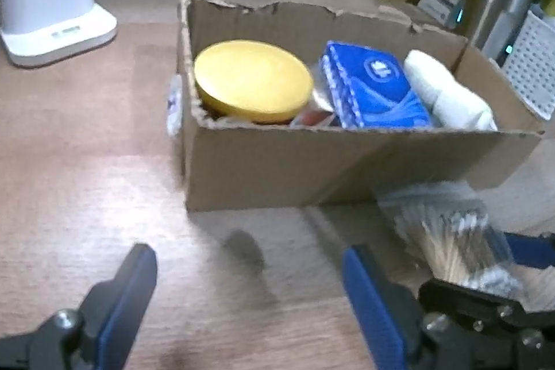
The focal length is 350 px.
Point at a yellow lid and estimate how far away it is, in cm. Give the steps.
Pixel: (254, 80)
Opposite edges: (194, 66), (309, 95)
Apparent size = sqrt((309 - 194)**2 + (95 - 66)**2) = 119 px
True size ~ 5.4 cm
Depth = focal length * true size / apparent size = 350 * 5.4 / 119 = 15.9 cm
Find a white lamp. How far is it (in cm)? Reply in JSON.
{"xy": [53, 18], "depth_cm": 25.9}
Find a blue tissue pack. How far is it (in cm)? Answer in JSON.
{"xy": [369, 85], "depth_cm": 18.3}
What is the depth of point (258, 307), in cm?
15.1
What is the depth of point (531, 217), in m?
0.221
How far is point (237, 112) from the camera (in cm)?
14.2
